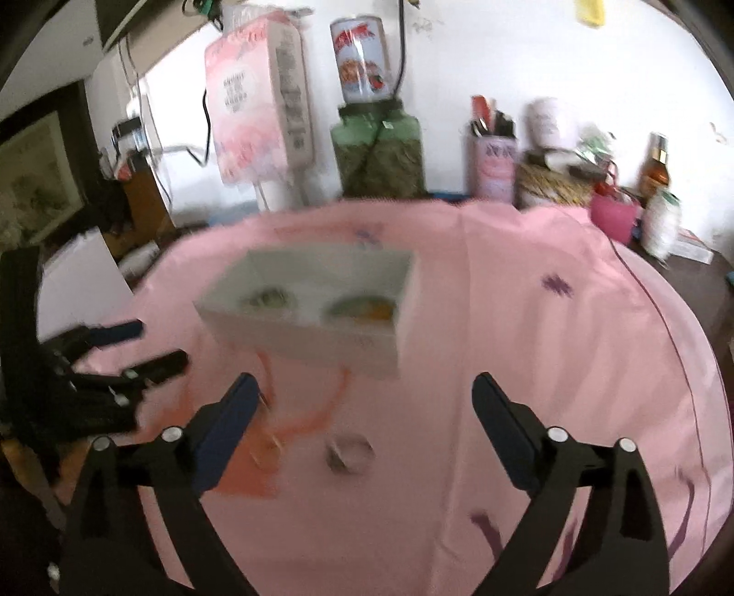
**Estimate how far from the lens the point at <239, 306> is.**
I'd say 0.277 m.

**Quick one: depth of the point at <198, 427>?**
Depth: 0.068 m.

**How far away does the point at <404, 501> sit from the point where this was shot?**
Close to 0.124 m.

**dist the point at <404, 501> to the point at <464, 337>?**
That's roughly 0.128 m.

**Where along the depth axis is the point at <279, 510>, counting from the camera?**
0.126 m.

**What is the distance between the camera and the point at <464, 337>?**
I'd say 0.207 m.

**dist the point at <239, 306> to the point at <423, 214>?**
Roughly 0.243 m in a straight line.

